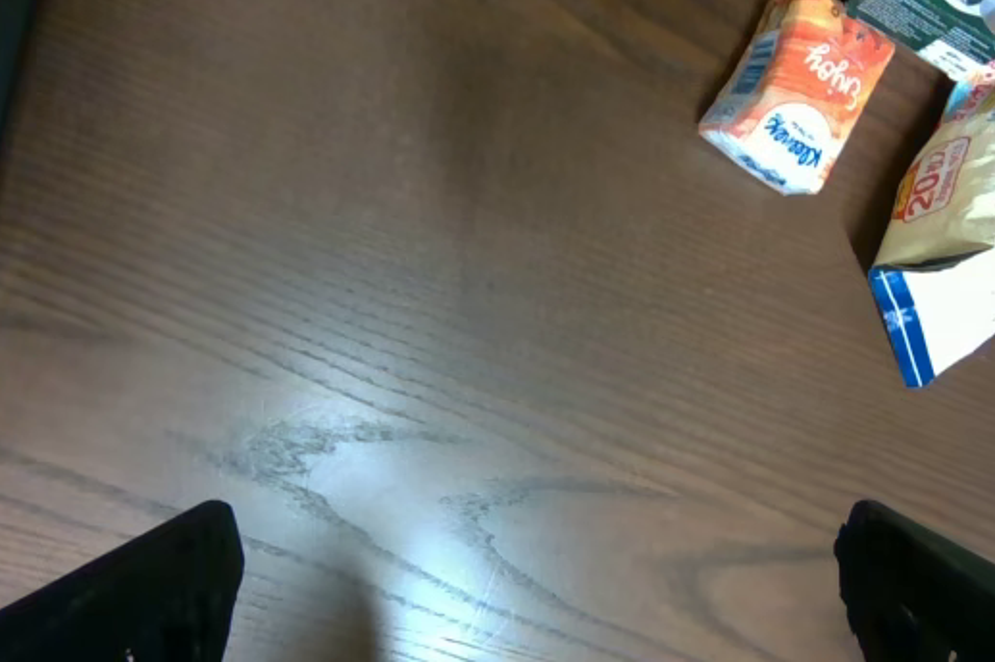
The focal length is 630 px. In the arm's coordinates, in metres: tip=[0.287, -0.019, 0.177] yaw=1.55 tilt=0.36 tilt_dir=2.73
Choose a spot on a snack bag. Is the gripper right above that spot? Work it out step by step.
Snack bag: pixel (780, 120)
Where the gripper would land: (470, 343)
Offset right in the picture: about 0.121 m
Offset up in the picture: about 0.094 m
Picture right, in the arm's axes = (cos(yaw), sin(yaw)) = (cos(1.55), sin(1.55)) = (0.021, 1.000)
Picture up, in the arm's axes = (-sin(yaw), cos(yaw)) = (-1.000, 0.021)
Move = offset right * picture right + offset up * picture up = 0.121 * (0.021, 1.000) + 0.094 * (-1.000, 0.021) = (-0.091, 0.123) m
Goal = tip + move = (0.287, -0.019) + (-0.091, 0.123) = (0.196, 0.104) m
Distance to move = sqrt((-0.091)^2 + 0.123^2) = 0.153 m
Lined up (within 0.02 m)? 0.153 >= 0.02, so no
